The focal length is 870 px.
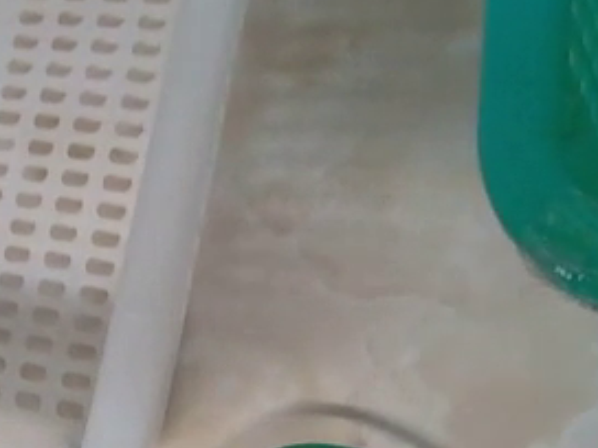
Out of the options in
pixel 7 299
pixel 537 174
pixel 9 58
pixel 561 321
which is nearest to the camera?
pixel 537 174

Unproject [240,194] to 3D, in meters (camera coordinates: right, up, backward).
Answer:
(-0.019, 0.009, -0.281)

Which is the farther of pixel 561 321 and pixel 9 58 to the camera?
pixel 9 58

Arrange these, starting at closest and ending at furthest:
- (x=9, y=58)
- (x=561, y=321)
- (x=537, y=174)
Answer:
(x=537, y=174) → (x=561, y=321) → (x=9, y=58)

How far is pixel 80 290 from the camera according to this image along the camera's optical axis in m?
0.279

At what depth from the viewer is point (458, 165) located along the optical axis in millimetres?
267

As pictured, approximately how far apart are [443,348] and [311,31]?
4.40 inches

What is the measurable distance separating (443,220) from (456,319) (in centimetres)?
3.0

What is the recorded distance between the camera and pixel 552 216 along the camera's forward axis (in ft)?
0.500

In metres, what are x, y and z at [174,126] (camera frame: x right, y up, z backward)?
(-0.025, 0.019, -0.173)

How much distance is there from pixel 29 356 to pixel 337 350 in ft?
0.334

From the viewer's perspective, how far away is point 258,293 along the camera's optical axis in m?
0.271

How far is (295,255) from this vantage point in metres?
0.272

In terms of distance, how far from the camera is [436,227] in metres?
0.264

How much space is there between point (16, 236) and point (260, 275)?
0.283ft

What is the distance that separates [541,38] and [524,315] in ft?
0.361

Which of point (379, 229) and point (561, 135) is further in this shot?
point (379, 229)

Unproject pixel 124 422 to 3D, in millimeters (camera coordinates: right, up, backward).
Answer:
(-33, -38, -160)

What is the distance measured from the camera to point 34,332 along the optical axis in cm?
27.9

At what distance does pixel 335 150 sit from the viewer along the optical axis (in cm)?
27.8

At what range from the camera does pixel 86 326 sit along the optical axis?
27.6 cm

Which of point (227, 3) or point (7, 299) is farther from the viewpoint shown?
point (7, 299)

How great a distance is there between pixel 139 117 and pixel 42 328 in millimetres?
77
